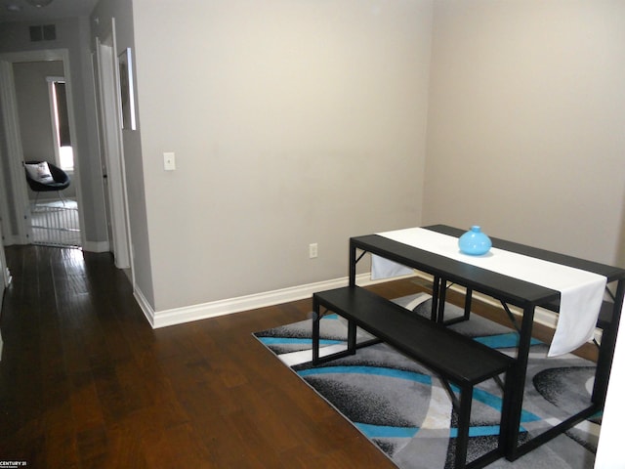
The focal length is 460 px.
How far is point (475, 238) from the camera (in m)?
2.408
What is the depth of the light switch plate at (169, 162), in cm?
304.1
